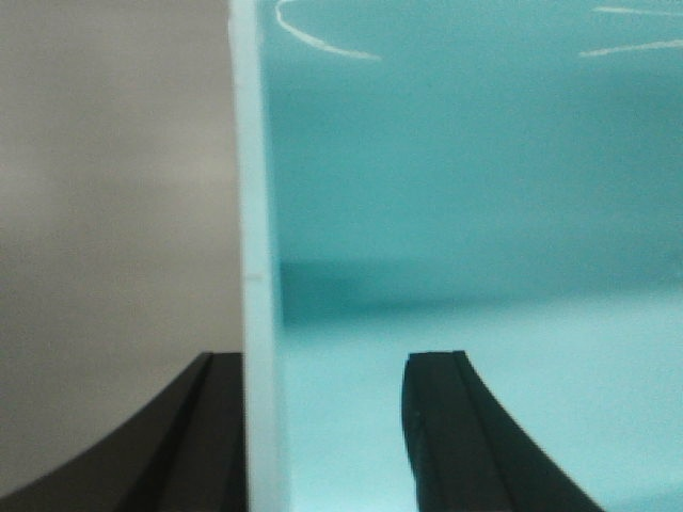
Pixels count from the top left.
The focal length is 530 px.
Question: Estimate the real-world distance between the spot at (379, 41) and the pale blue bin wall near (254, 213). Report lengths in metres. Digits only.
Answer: 0.100

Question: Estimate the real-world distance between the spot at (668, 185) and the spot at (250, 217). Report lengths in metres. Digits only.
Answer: 0.180

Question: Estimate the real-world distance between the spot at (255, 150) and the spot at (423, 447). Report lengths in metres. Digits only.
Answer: 0.058

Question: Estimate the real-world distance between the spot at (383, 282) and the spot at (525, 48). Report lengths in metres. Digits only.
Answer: 0.101

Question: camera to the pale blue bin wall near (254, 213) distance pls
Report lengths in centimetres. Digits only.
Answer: 9.4

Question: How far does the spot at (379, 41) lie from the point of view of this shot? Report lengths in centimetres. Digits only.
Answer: 17.0

